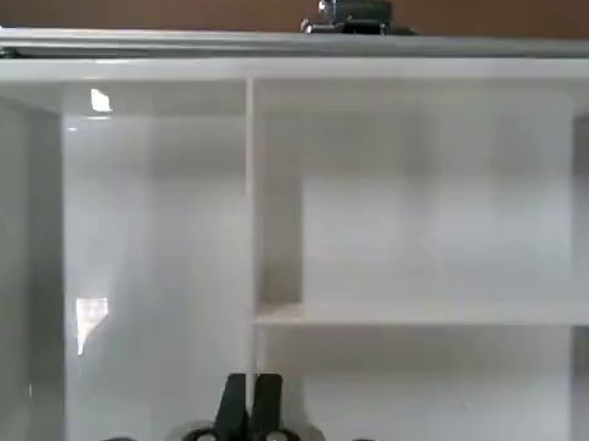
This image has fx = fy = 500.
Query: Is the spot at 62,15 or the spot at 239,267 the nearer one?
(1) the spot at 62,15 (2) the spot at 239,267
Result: 2
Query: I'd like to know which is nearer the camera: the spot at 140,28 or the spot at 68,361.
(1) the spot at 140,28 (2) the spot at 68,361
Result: 2
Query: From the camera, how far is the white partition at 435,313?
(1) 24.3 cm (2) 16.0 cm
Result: 2
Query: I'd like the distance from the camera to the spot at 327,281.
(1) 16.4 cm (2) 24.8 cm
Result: 1
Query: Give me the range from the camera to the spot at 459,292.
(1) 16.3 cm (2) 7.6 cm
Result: 1
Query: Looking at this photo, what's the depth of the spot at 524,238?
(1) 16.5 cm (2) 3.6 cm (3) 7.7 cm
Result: 1
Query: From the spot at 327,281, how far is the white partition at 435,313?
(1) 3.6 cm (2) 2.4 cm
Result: 1
